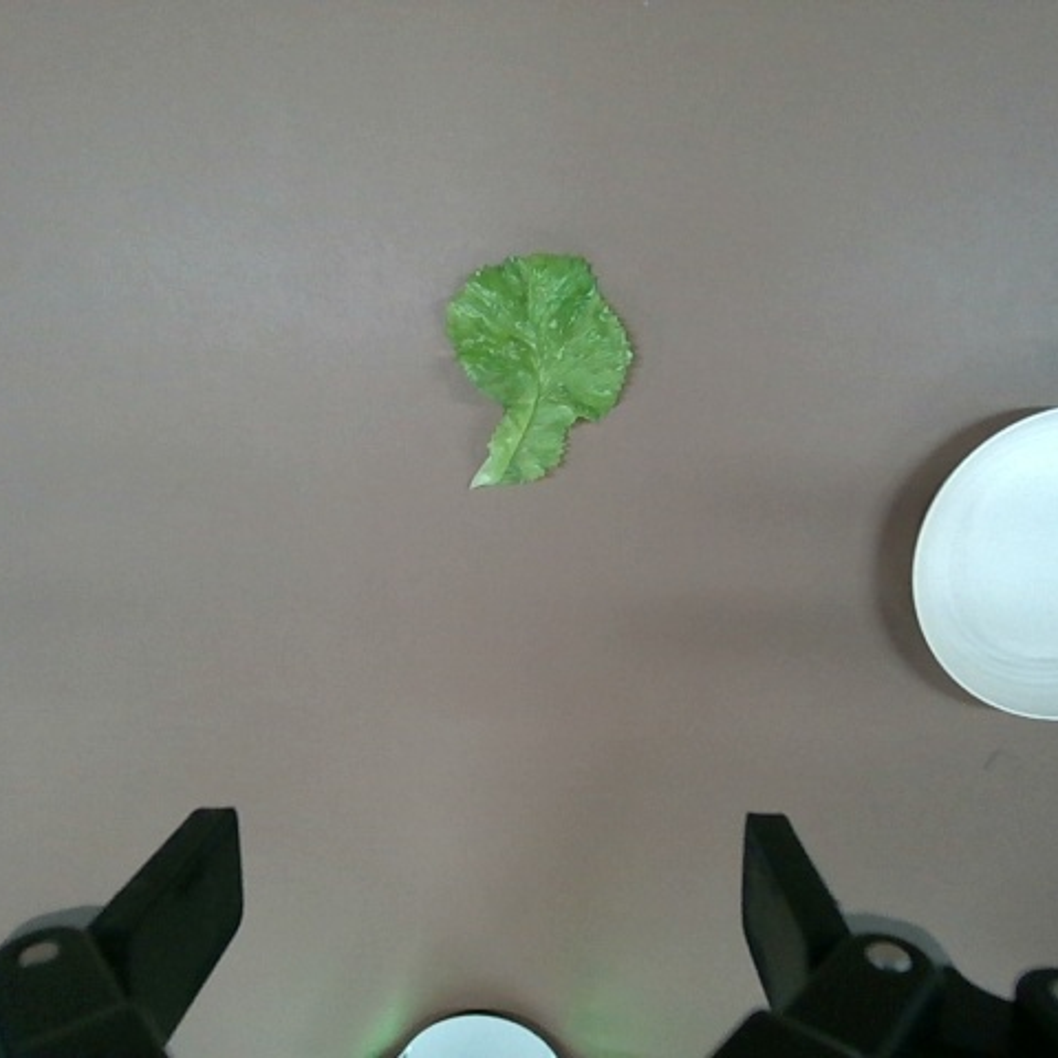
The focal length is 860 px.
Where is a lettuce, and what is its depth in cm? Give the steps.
Pixel: (541, 340)
Edges: (526, 256), (559, 460)
Apparent size = sqrt((559 - 526)^2 + (460 - 256)^2) = 207 px
Actual size ≈ 14.2 cm
Distance = focal length * actual size / apparent size = 860 * 14.2 / 207 = 59.0 cm
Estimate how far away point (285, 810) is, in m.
0.68
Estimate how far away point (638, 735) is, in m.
0.65
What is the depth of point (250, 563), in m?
0.64
